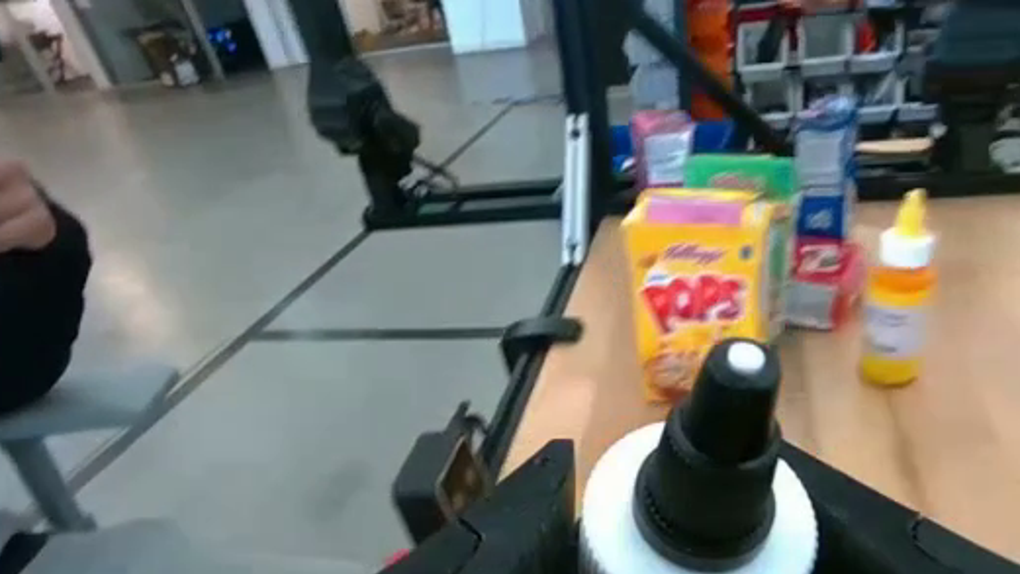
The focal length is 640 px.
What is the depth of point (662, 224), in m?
0.34
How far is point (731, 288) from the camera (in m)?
0.35
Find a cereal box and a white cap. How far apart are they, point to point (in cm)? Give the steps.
Cereal box: pixel (707, 236), depth ≈ 33.7 cm
White cap: pixel (907, 253), depth ≈ 34.5 cm
Gap across the image ≈ 11.1 cm
Depth gap = 34.5 - 33.7 = 0.8 cm
Distance = sqrt(gap across the image^2 + depth gap^2) = sqrt(11.1^2 + 0.8^2) = 11.1 cm
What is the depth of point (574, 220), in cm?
60.6
